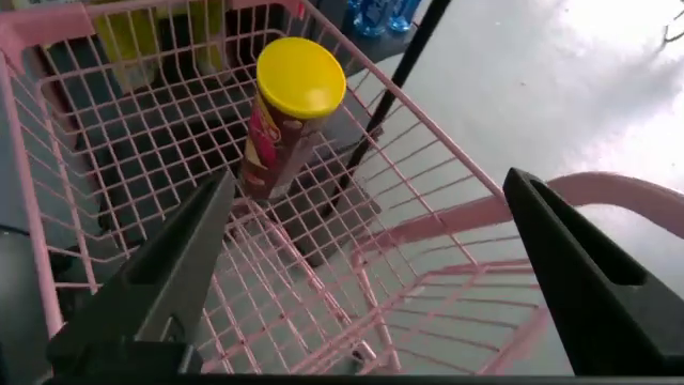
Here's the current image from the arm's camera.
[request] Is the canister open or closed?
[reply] Closed
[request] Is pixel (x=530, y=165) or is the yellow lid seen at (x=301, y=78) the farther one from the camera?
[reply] Pixel (x=530, y=165) lies farther out.
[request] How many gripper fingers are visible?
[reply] There are two gripper fingers visible.
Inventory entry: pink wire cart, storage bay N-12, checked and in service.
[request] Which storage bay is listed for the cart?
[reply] Bay N-12
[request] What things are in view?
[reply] A pink wire shopping cart, a canister with a yellow lid, some bottles, a black pole and two black gripper fingers are in view.
